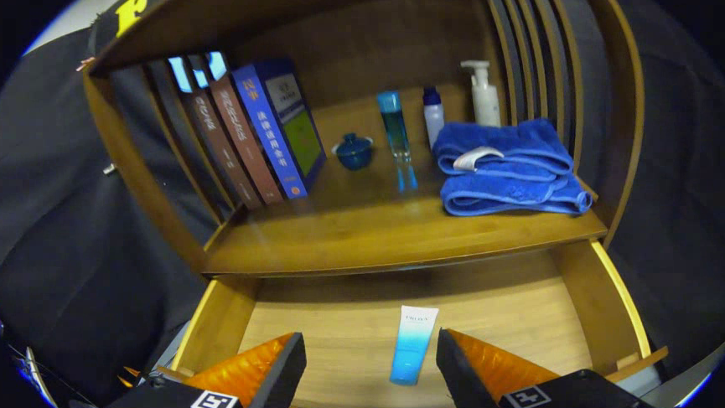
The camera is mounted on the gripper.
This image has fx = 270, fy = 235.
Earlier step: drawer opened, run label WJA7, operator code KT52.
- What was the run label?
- The run label was WJA7.
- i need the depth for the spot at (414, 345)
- From where the picture was taken, the spot at (414, 345) is about 27.9 cm away.
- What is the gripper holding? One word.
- Nothing
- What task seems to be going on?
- Possibly picking up the tube from the drawer
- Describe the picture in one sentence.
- A two-fingered gripper faces a wooden shelf with books, bottles, a small blue pot and folded blue towels, above an open drawer containing a blue and white tube.
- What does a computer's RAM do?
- RAM temporarily stores the data and programs a computer is currently using.
